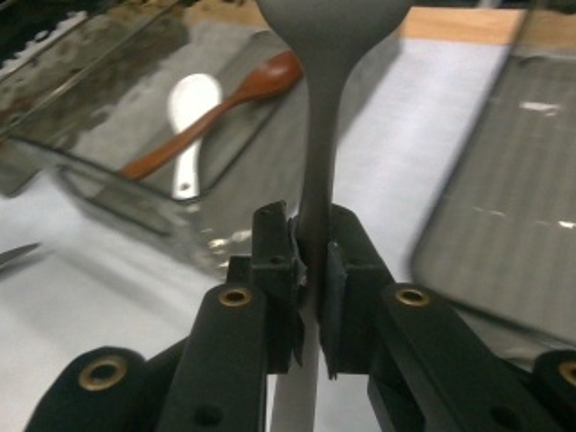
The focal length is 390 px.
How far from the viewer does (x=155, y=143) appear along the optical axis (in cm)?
31.1

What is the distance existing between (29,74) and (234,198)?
225mm

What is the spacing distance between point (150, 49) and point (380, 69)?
0.176m

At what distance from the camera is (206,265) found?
20.6 centimetres

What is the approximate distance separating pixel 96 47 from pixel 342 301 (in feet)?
1.133

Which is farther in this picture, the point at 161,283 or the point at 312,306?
the point at 161,283

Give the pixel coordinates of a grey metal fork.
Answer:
(319,162)

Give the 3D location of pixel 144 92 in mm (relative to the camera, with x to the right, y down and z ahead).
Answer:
(-112, -97, 299)

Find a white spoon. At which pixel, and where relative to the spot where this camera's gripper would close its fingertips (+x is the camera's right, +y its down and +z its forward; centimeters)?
(188, 99), offset (-8.0, -9.8, 19.2)

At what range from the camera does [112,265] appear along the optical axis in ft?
0.790

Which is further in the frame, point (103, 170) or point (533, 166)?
point (533, 166)

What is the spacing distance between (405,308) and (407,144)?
0.214 metres

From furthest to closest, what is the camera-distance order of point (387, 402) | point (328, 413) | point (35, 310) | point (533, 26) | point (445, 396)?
1. point (533, 26)
2. point (35, 310)
3. point (328, 413)
4. point (387, 402)
5. point (445, 396)

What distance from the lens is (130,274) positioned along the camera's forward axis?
0.768 ft

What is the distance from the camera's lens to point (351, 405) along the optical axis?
0.171 m

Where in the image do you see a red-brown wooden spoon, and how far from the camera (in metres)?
(242, 99), 0.298 metres

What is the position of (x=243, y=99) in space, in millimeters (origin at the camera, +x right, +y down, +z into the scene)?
(-34, -89, 299)

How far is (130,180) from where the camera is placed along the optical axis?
173mm

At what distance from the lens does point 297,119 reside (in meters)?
0.209

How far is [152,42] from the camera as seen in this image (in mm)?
290
